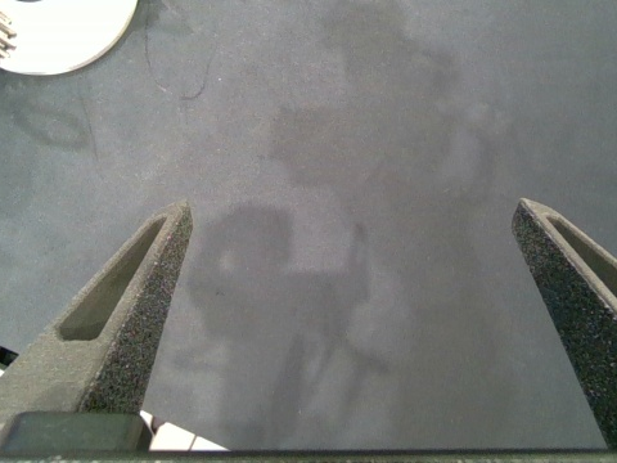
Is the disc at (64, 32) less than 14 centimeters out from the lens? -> no
